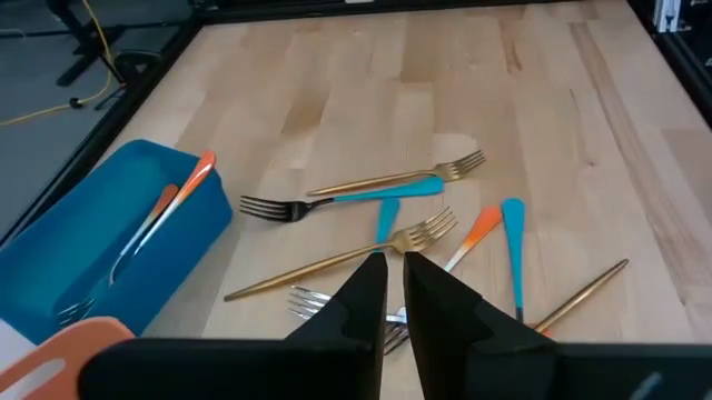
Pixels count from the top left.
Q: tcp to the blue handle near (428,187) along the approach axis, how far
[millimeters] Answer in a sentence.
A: The axial distance from the jaws to the blue handle near (428,187) is 253 mm.
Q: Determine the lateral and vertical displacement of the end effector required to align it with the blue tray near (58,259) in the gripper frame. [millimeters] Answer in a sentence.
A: The alignment correction needed for the blue tray near (58,259) in the gripper's frame is 296 mm to the left and 110 mm down.
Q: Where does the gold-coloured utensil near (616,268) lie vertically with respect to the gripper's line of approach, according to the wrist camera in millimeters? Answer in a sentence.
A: Measured in the wrist cam image, the gold-coloured utensil near (616,268)'s vertical distance from the end effector's aim line is 92 mm down.
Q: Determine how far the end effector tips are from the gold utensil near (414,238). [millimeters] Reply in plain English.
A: Straight-line range from the fingertips to the gold utensil near (414,238): 224 mm.
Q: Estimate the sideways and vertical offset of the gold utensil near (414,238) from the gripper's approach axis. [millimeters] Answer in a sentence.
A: The alignment correction needed for the gold utensil near (414,238) in the gripper's own frame is 39 mm to the right and 87 mm down.
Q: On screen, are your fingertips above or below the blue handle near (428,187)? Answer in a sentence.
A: In the picture, the fingertips are below the blue handle near (428,187).
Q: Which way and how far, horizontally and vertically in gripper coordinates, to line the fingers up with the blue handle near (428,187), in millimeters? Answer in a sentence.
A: In the tool frame, pointing the fingers straight at the blue handle near (428,187) calls for a shift of 59 mm to the right and 54 mm down.
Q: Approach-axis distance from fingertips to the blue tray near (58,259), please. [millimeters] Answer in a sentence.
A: Ignoring sideways offset, the blue tray is ahead of the fingertips along the approach axis by 202 mm.
